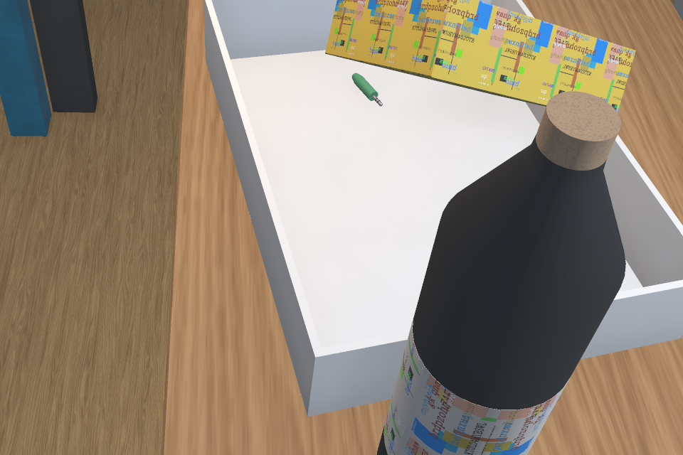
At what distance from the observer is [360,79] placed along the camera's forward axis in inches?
32.00

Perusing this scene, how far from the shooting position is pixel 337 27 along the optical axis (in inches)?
28.25

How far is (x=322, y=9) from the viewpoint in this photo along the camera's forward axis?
0.817 metres

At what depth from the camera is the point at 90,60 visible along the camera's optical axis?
2065 mm

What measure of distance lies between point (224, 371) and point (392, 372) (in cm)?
12.2

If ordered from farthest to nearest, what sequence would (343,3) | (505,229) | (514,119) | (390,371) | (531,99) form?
1. (514,119)
2. (343,3)
3. (531,99)
4. (390,371)
5. (505,229)

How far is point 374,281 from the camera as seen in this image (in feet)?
2.177

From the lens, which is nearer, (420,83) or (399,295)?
(399,295)

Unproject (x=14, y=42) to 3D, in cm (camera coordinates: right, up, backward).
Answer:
(-71.5, 40.5, -185.1)

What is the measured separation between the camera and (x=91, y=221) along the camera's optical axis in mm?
1900

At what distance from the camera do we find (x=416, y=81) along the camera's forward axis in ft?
2.742

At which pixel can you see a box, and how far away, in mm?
[479, 48], 612 mm

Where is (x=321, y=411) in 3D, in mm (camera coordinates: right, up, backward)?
(-13, -127, -583)

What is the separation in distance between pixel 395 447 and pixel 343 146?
1.078 ft

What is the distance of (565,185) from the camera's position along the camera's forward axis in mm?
344

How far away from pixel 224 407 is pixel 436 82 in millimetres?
408

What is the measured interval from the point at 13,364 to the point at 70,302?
0.562 feet

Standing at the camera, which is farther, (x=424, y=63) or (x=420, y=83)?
(x=420, y=83)
